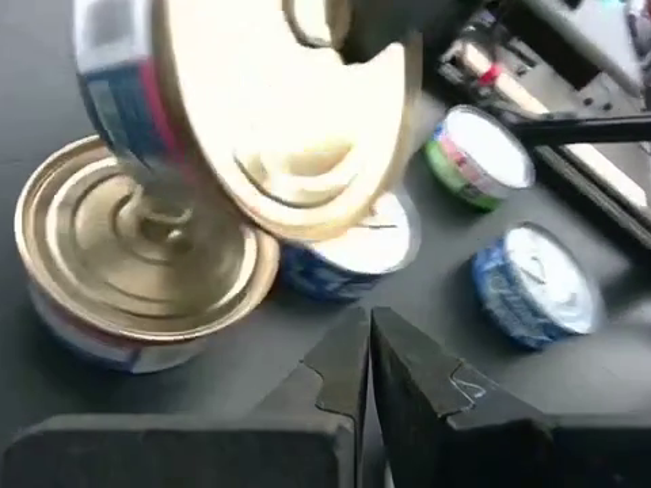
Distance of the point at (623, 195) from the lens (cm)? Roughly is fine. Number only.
49
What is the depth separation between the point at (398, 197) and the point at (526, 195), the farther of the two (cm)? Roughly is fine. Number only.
15
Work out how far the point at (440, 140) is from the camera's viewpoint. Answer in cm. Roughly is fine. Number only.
34
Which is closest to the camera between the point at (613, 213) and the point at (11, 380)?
point at (11, 380)
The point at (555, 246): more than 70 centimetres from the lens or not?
no
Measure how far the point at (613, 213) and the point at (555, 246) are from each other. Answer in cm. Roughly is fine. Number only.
19
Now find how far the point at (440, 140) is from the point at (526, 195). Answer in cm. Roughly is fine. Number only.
12
